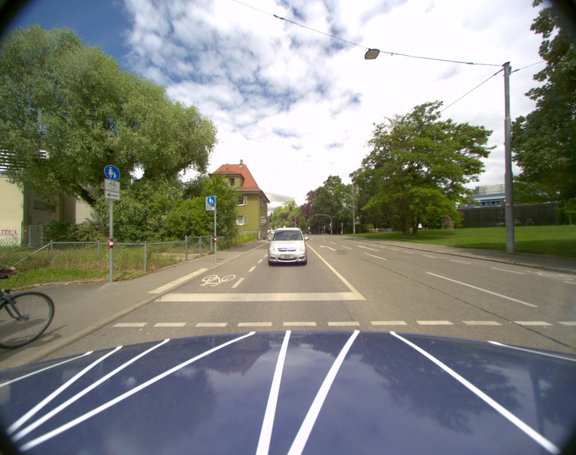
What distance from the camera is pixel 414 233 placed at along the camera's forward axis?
29.4 metres

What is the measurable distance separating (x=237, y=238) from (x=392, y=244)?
14.9 m

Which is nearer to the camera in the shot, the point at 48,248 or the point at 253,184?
the point at 48,248

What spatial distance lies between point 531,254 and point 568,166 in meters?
5.10

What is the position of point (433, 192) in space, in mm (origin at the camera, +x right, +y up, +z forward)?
(14564, 3773, 20390)

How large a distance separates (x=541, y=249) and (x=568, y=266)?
16.0 feet

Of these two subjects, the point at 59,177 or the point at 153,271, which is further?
the point at 59,177

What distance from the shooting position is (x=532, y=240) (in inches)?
586

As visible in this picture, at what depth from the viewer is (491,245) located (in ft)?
48.7

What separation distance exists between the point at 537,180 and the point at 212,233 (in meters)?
17.1

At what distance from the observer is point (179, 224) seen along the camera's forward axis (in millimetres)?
14806

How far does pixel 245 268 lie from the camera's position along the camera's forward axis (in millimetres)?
8675

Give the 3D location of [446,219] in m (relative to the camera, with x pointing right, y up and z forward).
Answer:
(28.48, 1.81, 36.56)

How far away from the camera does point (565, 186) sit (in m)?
8.68

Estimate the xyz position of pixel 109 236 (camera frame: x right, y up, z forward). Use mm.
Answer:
(-14297, -520, 16060)

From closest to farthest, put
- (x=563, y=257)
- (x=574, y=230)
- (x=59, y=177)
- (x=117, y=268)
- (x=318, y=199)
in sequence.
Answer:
(x=117, y=268)
(x=563, y=257)
(x=59, y=177)
(x=574, y=230)
(x=318, y=199)

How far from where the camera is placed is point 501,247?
1299cm

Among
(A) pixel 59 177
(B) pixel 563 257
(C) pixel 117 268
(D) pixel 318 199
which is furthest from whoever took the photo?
(D) pixel 318 199

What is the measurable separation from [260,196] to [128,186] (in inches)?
613

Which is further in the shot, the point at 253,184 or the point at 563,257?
the point at 253,184

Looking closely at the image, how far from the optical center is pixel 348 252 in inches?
520

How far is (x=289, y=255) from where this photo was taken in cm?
858

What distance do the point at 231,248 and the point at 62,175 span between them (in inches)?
531
